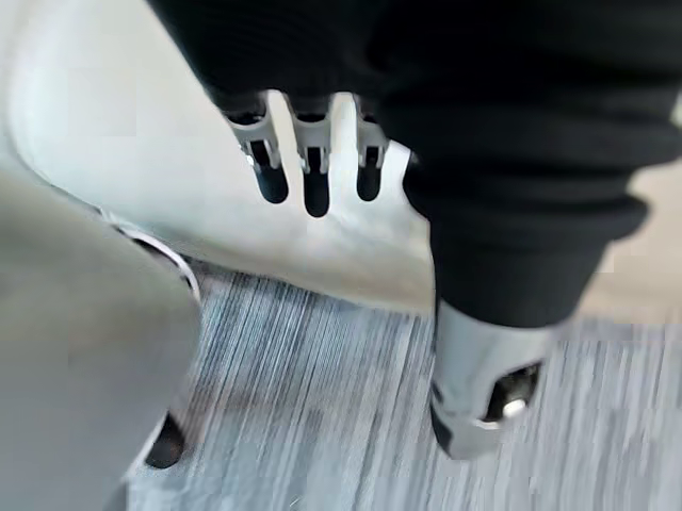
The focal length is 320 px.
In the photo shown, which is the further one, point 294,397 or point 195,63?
point 294,397

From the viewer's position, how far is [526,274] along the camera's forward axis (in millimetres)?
62

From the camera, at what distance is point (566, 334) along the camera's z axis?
743 mm

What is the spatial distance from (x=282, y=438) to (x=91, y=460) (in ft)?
1.457

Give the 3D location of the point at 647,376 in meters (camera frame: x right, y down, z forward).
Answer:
(0.752, 0.286, 0.816)

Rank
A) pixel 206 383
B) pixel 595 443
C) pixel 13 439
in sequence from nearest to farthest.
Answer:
1. pixel 13 439
2. pixel 206 383
3. pixel 595 443

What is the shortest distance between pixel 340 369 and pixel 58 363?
487 millimetres

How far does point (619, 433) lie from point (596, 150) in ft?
3.365

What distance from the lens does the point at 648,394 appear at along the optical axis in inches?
31.89

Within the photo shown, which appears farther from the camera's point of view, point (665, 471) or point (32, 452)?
point (665, 471)

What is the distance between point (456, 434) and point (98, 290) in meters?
0.164

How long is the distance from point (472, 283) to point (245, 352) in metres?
0.536

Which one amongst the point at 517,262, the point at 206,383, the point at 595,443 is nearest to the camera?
the point at 517,262

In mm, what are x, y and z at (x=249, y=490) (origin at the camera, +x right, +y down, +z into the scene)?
(-161, 367, 524)

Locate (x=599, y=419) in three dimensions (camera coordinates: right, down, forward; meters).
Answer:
(0.578, 0.363, 0.749)

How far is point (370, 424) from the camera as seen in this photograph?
1.932 ft

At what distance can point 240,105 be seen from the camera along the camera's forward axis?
9.7 cm

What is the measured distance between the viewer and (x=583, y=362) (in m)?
0.750

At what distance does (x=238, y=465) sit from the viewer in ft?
1.718

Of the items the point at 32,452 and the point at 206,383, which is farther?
the point at 206,383

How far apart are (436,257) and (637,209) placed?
0.036 metres

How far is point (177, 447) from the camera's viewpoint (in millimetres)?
504

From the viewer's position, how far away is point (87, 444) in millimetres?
148
